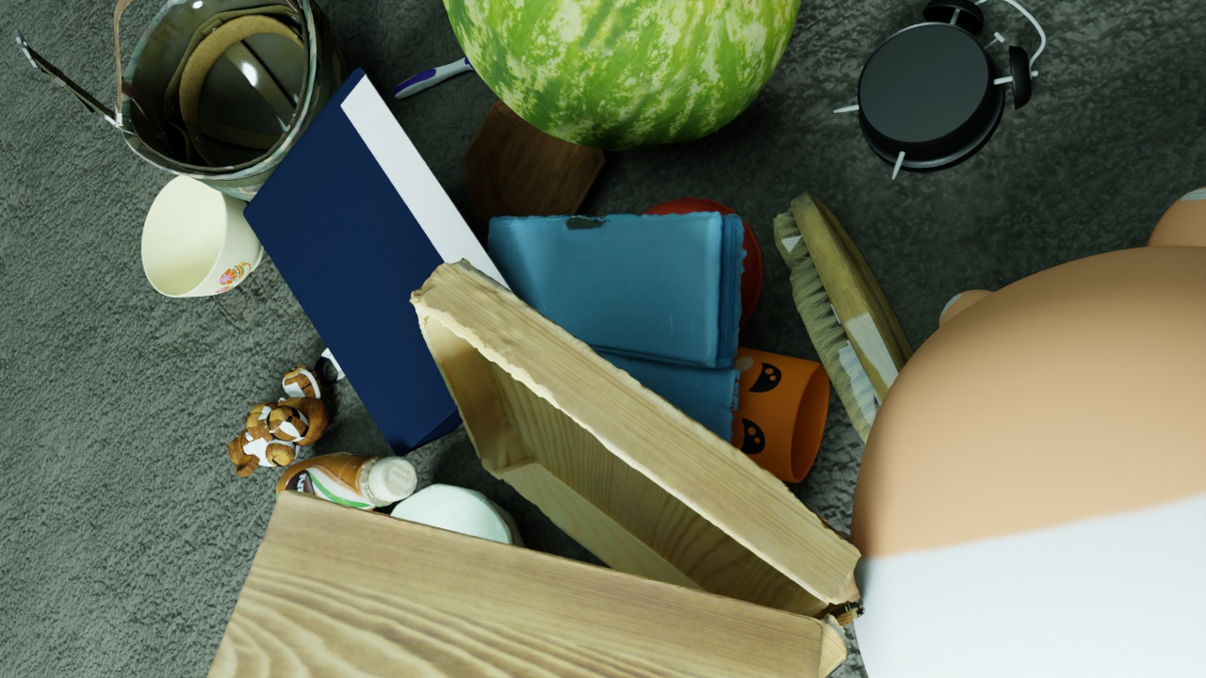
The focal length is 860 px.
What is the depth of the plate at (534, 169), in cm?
69.6
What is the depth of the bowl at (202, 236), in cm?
83.2
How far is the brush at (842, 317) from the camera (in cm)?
54.7
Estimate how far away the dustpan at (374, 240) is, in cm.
69.1
